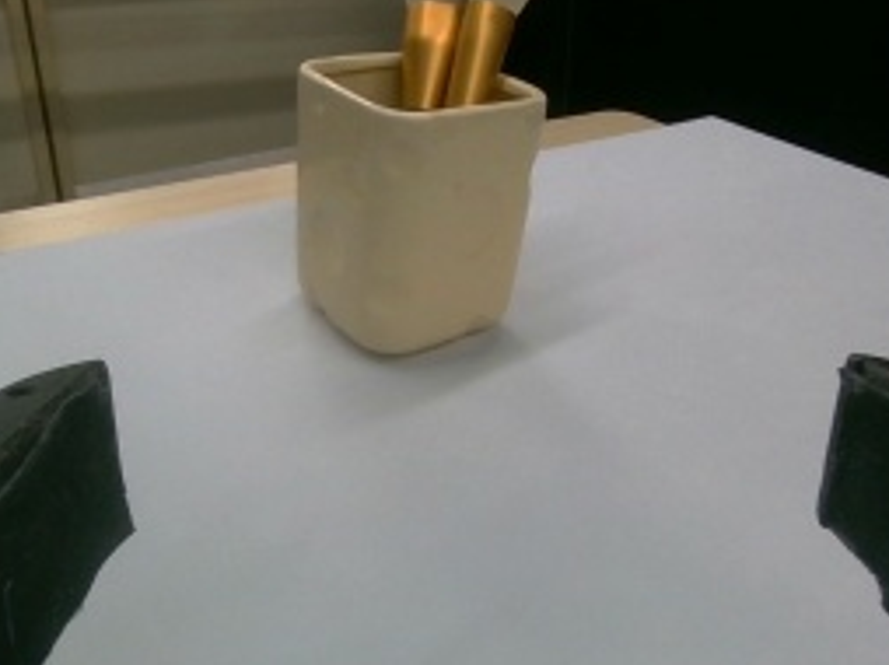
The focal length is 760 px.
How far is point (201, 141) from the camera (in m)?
1.595
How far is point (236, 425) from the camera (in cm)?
28.5
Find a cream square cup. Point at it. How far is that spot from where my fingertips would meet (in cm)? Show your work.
Where the fingertips would meet: at (461, 389), depth ≈ 11.4 cm
Cream square cup: at (414, 176), depth ≈ 27.7 cm
Ahead = object depth - fingertip depth = 27.7 - 11.4 = 16.3 cm
Right of the fingertips ≈ -0.3 cm
Down from the fingertips ≈ -6.7 cm
Total distance = √(ahead² + right² + down²) = √(16.3² + (-0.3)² + (-6.7)²) = 17.6 cm
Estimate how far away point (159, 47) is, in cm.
144.9
